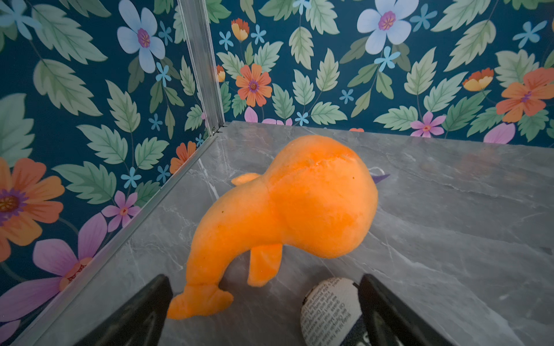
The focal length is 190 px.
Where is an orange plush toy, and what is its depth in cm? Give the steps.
Pixel: (287, 207)
Edge pixels: (188, 257), (369, 174)
Size in pixels = sqrt((369 - 188)^2 + (257 - 174)^2) = 199 px
True size: about 18.5 cm
Distance from the camera = focal length * true size / size in pixels = 190 * 18.5 / 199 = 17.7 cm
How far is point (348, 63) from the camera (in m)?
0.384
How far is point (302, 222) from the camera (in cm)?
16.9
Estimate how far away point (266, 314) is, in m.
0.174
